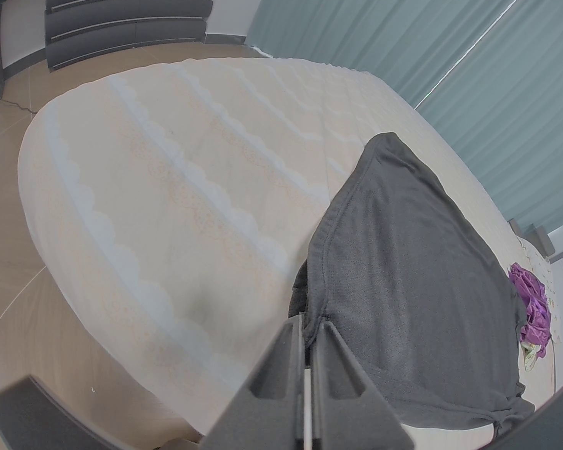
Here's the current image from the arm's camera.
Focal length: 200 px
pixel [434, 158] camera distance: 49 centimetres.
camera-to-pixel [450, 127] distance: 103 centimetres.
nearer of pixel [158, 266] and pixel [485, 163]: Pixel [158, 266].
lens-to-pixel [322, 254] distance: 14 centimetres.
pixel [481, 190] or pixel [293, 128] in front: Pixel [293, 128].
